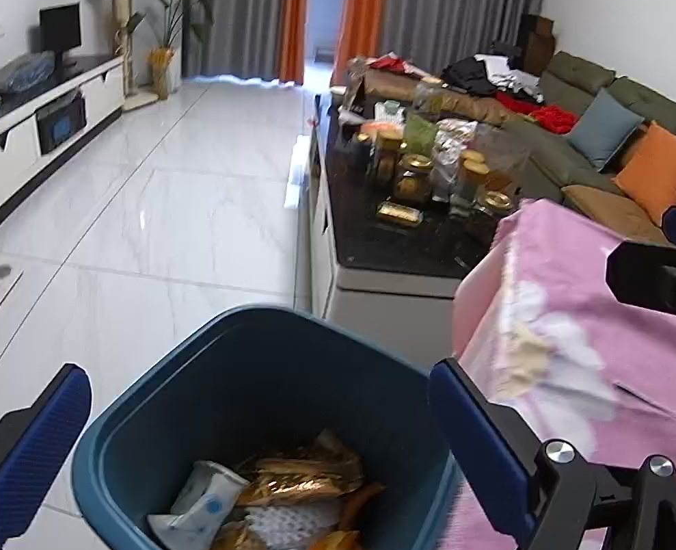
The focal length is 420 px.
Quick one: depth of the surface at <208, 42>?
3.033 metres
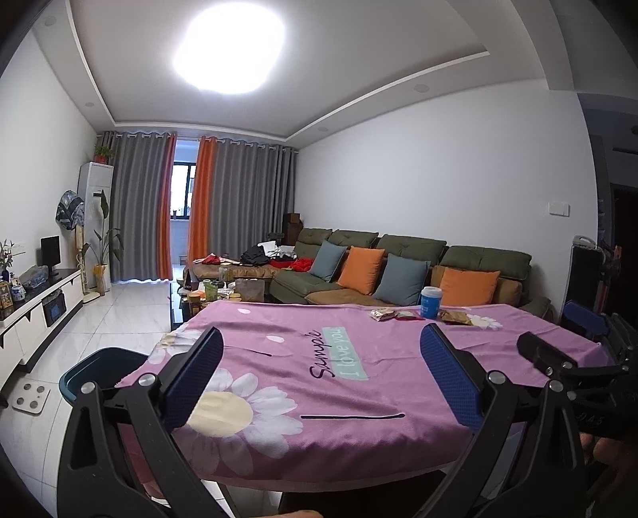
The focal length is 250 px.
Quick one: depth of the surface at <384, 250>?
2.054 metres
